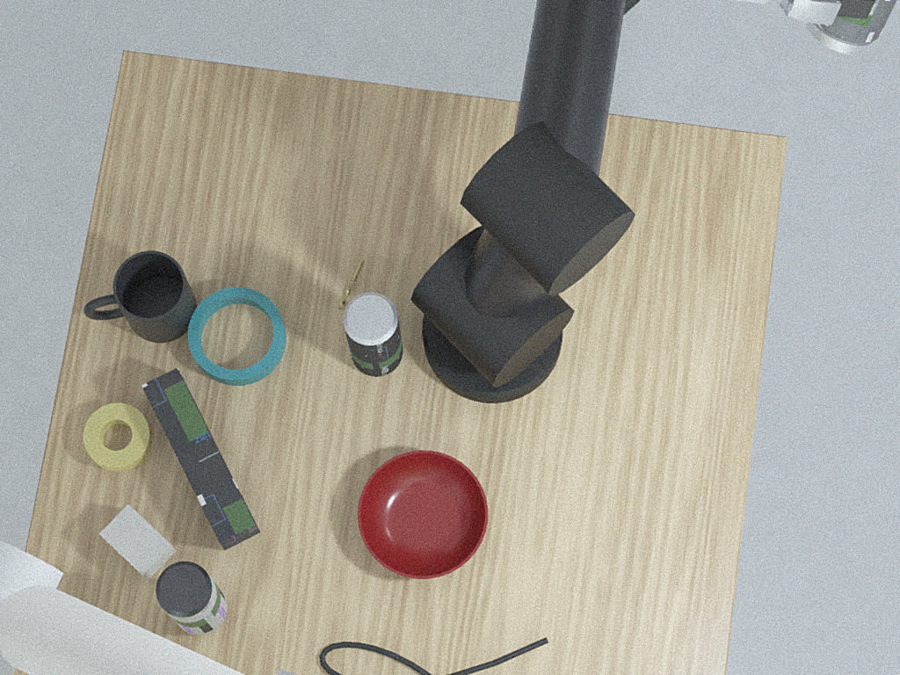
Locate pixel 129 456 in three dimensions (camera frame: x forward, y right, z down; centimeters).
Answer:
(228.2, -32.0, 11.9)

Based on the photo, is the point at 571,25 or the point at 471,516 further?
the point at 471,516

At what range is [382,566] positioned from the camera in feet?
7.439

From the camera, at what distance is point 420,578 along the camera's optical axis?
2230mm

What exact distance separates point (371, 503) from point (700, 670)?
362mm

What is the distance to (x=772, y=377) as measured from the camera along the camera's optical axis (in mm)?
3286

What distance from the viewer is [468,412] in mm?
2306

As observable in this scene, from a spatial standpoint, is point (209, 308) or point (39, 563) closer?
point (39, 563)

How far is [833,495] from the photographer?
10.630ft

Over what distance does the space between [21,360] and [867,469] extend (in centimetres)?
122.7

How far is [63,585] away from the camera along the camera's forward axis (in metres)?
2.268

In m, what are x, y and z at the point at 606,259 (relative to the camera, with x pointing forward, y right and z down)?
(2.346, 0.161, -0.080)

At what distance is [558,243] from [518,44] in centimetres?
145.4

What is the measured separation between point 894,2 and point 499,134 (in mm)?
424

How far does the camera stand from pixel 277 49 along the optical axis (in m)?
3.432

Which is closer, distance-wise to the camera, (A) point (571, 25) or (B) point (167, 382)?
(A) point (571, 25)

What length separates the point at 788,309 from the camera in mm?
3312
